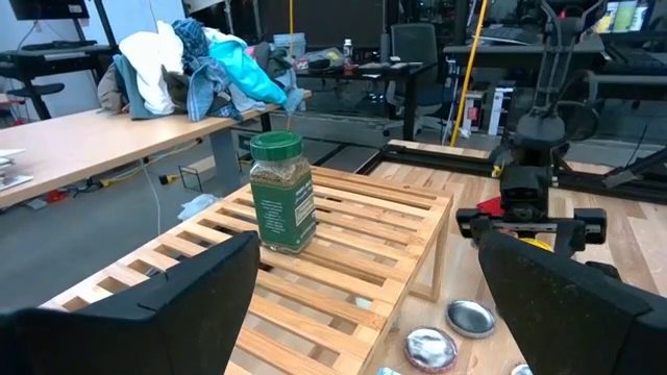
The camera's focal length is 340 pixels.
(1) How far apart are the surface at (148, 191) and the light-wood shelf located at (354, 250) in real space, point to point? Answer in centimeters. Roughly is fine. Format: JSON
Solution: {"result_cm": 245}
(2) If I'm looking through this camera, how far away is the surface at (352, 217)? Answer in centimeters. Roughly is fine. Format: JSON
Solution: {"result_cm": 37}
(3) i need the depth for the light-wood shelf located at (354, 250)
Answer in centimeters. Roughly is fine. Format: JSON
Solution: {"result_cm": 33}
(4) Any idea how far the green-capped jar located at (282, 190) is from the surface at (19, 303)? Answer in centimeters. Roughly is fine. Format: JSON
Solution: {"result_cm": 183}
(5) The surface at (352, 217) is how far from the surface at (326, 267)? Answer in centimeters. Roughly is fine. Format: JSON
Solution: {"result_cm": 8}
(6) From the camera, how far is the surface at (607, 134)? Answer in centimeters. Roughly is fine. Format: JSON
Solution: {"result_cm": 294}
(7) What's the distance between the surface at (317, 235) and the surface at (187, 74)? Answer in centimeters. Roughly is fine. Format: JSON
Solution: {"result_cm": 113}
